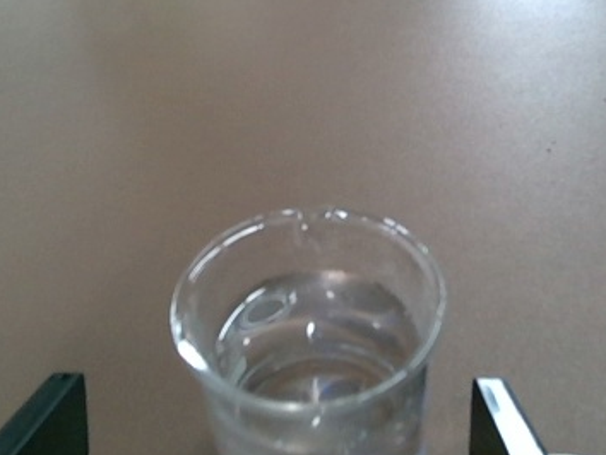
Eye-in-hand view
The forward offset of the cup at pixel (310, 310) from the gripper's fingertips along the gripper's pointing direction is 0.6 cm.
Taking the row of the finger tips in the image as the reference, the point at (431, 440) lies below it.
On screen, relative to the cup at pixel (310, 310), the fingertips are lower.
